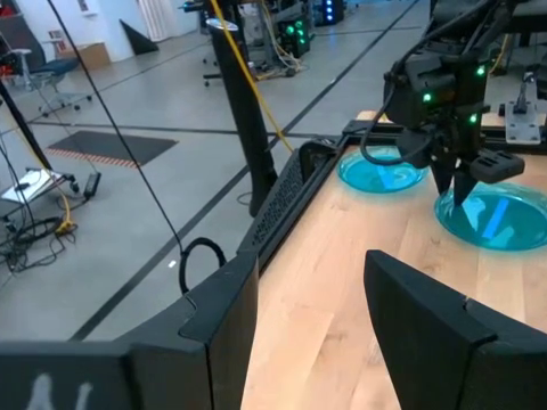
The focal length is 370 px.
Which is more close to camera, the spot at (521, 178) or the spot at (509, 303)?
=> The spot at (509, 303) sits closer.
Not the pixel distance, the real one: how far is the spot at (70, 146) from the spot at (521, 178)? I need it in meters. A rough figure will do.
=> Best guess: 3.9 metres.
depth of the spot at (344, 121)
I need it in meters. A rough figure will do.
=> Roughly 3.1 metres from the viewpoint.
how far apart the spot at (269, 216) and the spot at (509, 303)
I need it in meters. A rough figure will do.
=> That's roughly 0.6 metres.
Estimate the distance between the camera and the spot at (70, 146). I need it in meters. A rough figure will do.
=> It's 3.7 metres away.
